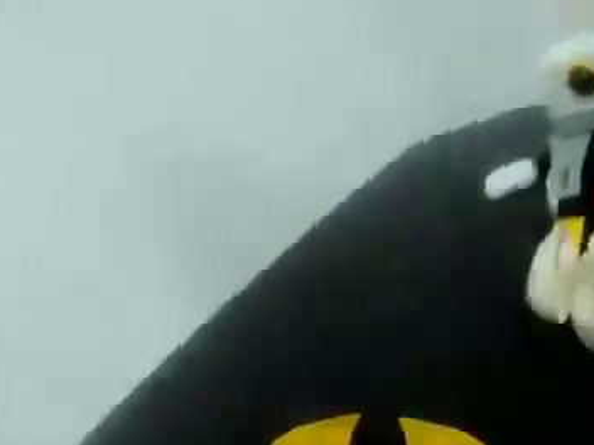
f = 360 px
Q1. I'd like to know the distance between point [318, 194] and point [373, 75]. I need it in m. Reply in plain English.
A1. I'd say 0.351 m.

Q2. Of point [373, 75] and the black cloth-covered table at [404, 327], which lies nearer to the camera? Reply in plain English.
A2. I'd say the black cloth-covered table at [404, 327].

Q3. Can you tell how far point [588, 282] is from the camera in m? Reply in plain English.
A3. Roughly 0.129 m.

